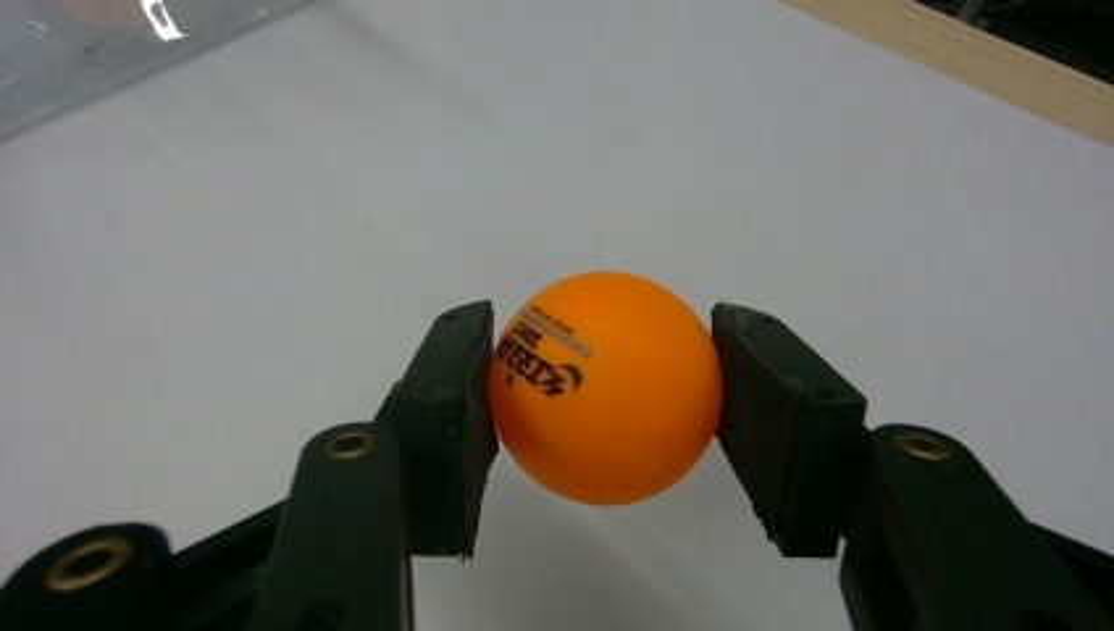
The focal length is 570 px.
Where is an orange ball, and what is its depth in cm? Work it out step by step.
Location: (605, 379)
Endpoints: (605, 272), (605, 503)
Size in pixels = 503 − 272 = 231 px
True size ≈ 3.6 cm
Depth = focal length × true size / size in pixels = 570 × 3.6 / 231 = 8.9 cm
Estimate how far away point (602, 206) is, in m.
0.210
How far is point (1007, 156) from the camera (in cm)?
22.9
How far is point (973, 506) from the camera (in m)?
0.059
